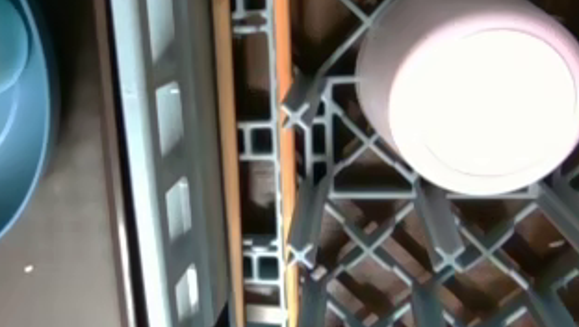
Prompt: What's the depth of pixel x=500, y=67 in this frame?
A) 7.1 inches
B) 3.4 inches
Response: A

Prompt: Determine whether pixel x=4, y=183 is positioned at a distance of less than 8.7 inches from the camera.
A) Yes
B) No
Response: B

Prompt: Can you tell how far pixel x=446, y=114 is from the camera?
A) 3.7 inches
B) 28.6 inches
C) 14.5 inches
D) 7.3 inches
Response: D

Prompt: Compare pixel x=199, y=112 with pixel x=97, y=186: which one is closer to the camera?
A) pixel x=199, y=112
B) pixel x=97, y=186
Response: A

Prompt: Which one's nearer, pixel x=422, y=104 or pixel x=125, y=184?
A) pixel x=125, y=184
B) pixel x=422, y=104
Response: B

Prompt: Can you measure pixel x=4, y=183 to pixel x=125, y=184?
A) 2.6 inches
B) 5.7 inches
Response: A

